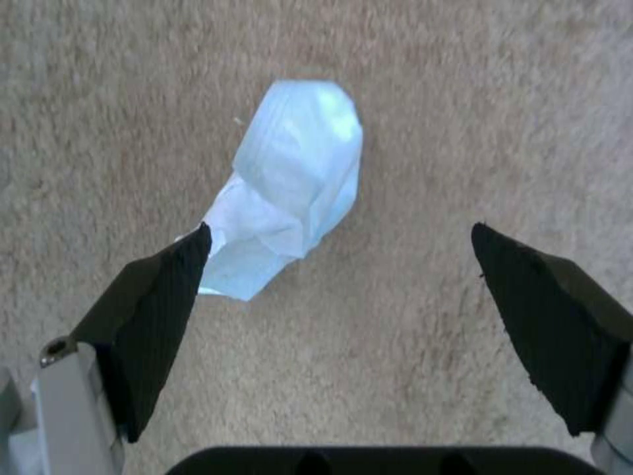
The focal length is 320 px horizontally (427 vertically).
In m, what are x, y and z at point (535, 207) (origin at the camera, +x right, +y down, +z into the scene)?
(0.131, -0.014, 0.191)

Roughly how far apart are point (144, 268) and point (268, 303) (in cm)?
10.1

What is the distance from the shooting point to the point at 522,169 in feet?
0.615

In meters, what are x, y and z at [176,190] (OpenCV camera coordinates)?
(-0.078, -0.020, 0.176)

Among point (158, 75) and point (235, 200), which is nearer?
point (235, 200)

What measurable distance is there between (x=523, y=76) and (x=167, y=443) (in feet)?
0.876

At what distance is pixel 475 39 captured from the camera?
0.180 m

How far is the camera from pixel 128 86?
0.558ft

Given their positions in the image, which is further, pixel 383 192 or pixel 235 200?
pixel 383 192

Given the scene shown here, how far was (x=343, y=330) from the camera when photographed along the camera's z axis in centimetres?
18.9

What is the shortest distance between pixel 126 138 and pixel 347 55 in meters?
0.125

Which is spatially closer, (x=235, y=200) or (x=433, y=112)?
(x=235, y=200)

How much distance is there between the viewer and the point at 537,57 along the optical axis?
0.185 meters

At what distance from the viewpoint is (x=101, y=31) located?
167 mm

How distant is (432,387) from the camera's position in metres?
0.196

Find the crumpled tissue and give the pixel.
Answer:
[289,190]

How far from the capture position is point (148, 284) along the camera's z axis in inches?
3.30

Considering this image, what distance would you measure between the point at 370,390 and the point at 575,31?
20.2 cm
